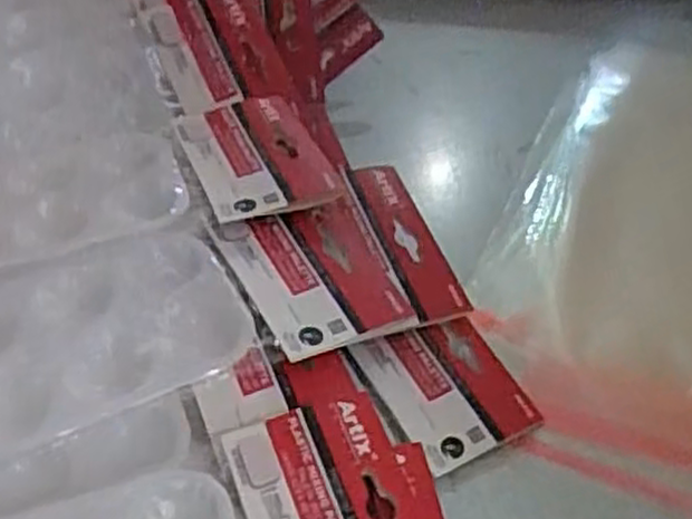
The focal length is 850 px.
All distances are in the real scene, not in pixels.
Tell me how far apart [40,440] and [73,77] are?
0.779 ft

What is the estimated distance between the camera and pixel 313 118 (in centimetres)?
51.4

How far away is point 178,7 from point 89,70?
0.206ft

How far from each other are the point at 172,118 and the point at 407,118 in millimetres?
167

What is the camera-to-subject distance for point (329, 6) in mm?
583

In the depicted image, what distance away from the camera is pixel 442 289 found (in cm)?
42.2

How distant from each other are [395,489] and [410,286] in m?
0.113

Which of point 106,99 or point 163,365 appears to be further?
point 106,99

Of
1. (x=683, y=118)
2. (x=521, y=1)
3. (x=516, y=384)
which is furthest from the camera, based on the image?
(x=521, y=1)

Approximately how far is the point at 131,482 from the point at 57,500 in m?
0.027

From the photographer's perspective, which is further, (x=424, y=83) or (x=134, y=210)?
(x=424, y=83)

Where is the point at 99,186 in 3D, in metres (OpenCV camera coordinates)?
(-0.120, -0.035, 0.428)

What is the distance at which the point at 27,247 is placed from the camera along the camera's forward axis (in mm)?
394

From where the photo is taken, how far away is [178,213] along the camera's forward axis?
403mm

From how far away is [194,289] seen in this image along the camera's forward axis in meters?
0.379

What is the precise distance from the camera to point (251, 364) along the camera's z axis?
36.0cm

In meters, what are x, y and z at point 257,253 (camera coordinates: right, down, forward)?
(-0.041, -0.002, 0.401)

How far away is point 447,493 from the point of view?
363mm

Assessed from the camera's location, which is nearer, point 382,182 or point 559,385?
point 559,385

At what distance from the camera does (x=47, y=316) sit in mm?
367

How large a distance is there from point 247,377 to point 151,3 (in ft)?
0.853

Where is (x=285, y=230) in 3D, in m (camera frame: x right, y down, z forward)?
(-0.028, -0.014, 0.408)

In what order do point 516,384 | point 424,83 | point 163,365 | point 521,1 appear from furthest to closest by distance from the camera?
point 521,1
point 424,83
point 516,384
point 163,365
